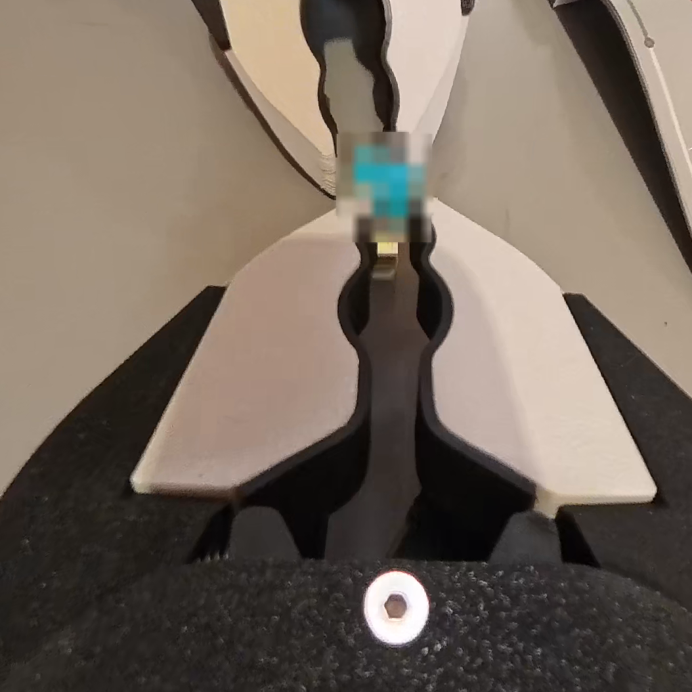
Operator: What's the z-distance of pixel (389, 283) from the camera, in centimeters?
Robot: 17.3 cm.
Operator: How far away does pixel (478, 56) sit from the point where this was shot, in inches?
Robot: 7.1 in.
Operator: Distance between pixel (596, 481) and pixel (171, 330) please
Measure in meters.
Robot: 0.066 m.
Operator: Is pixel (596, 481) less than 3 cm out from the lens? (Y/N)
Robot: N.
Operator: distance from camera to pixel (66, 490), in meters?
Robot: 0.071 m.
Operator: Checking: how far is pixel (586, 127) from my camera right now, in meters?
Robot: 0.173 m.
